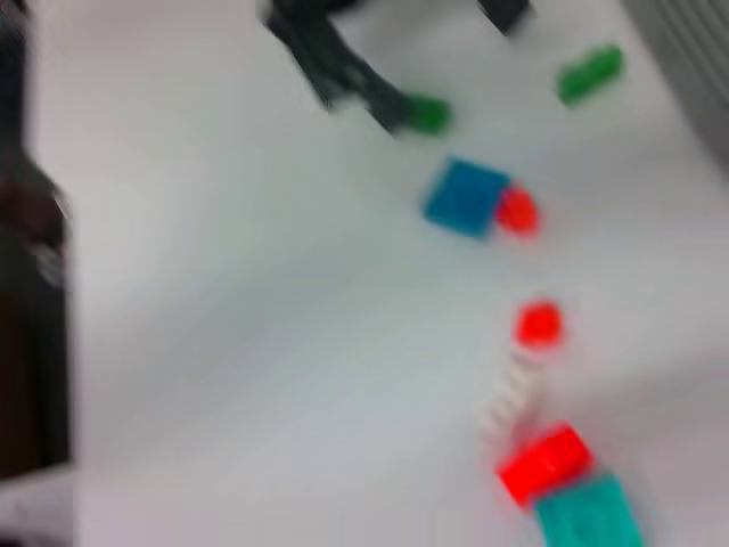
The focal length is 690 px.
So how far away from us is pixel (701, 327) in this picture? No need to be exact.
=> 28 cm
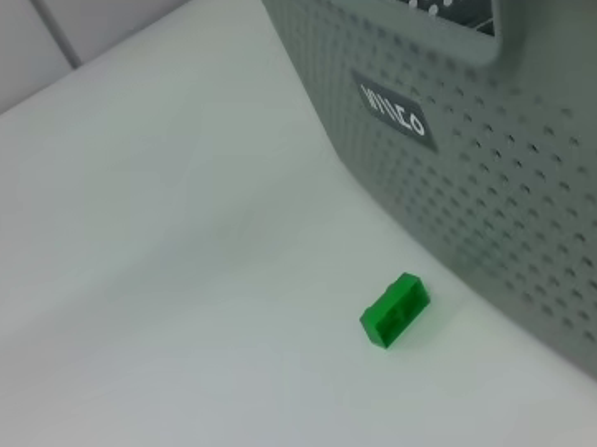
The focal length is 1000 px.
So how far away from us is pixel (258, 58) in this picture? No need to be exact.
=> 68 cm
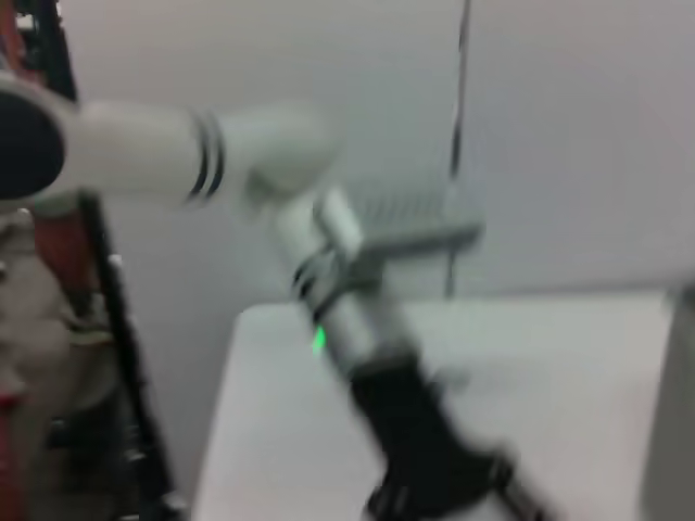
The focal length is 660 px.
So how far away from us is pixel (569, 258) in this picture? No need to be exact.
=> 77 cm
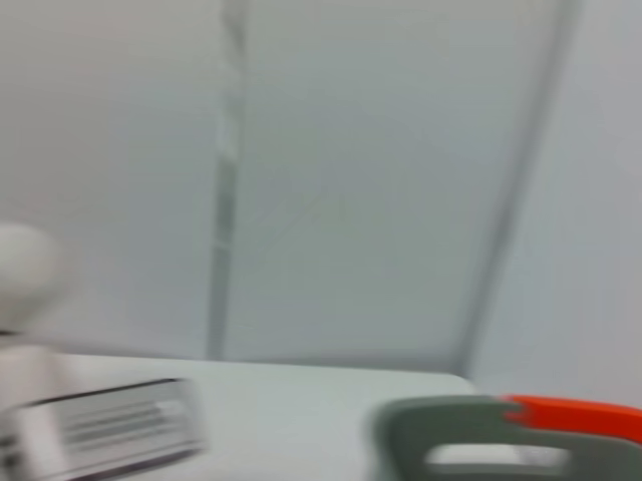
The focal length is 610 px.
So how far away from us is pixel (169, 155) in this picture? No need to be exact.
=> 60 cm
